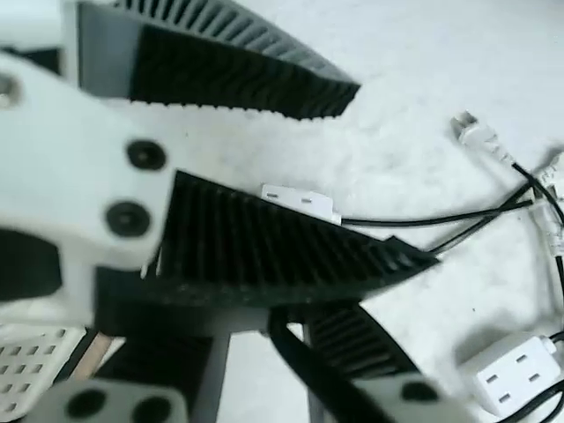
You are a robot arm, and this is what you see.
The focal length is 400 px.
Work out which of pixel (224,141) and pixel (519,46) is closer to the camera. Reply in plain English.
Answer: Pixel (224,141) sits closer.
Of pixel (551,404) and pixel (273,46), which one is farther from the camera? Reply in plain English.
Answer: That would be pixel (551,404).
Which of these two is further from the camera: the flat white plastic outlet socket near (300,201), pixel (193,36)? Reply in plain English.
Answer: The flat white plastic outlet socket near (300,201) is further.
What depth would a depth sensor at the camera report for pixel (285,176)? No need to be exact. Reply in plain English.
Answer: 0.28 m.
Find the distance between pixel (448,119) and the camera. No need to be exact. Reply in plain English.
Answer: Close to 0.30 m.
